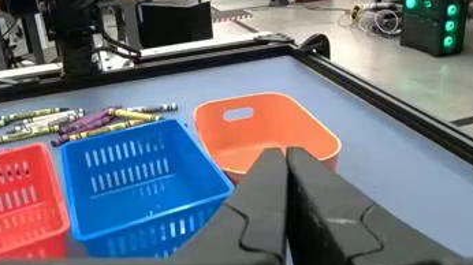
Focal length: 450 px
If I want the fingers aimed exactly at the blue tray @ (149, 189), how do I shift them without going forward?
You'd go 9.9 cm to the left and 17.2 cm down.
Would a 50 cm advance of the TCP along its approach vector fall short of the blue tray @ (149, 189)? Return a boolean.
False
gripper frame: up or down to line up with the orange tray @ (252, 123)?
To aim directly at the orange tray @ (252, 123), the end effector must shift, in its own frame, down.
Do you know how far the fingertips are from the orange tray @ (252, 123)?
Around 37.4 cm to the orange tray @ (252, 123).
